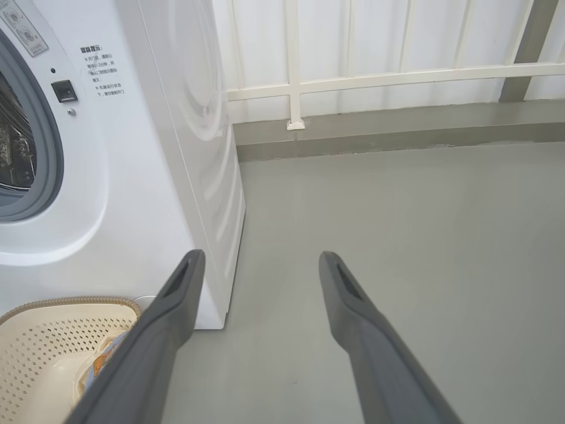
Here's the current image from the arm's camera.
Which one is less deep in the scene, point 53,211 or point 483,142? The nearer one is point 53,211.
Where in the image do you see the white railing, and how far from the camera (in cm)? Not visible? Then just say "can't see it". 405,76, 103.8 cm
Please report the distance between the lens and point 88,45. 25.3 cm.
